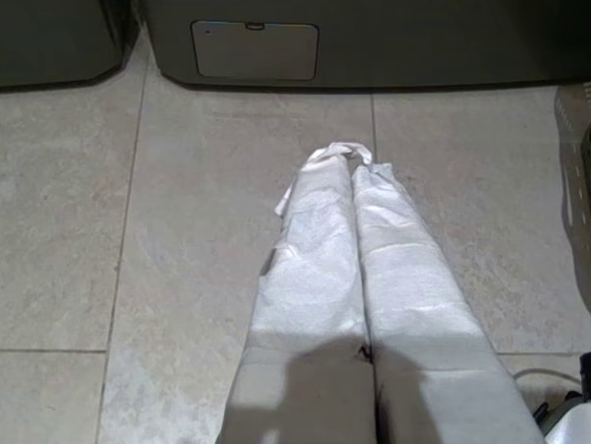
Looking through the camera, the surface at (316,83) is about 905 mm away.
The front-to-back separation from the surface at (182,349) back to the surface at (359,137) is 144 mm.
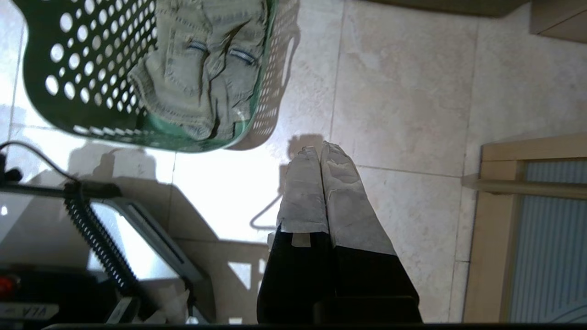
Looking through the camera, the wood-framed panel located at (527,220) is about 599 mm away.
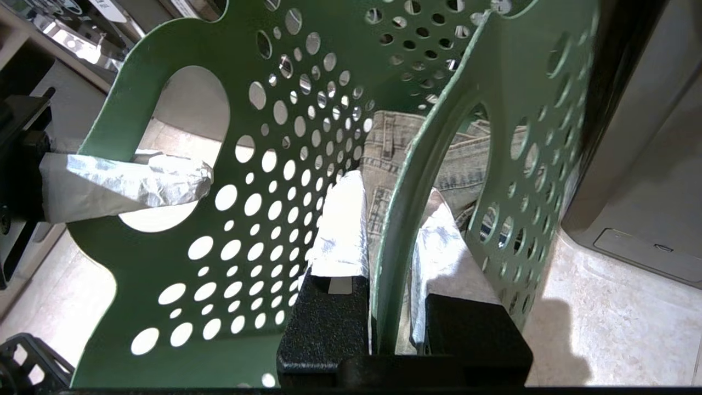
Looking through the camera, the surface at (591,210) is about 508 mm away.
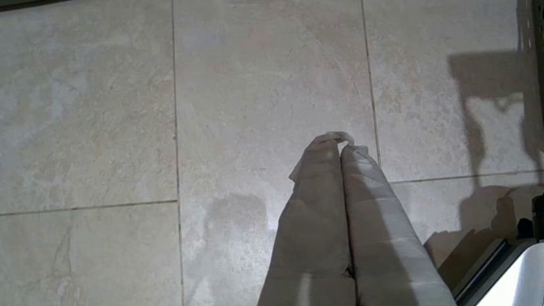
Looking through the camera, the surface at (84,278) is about 702 mm away.
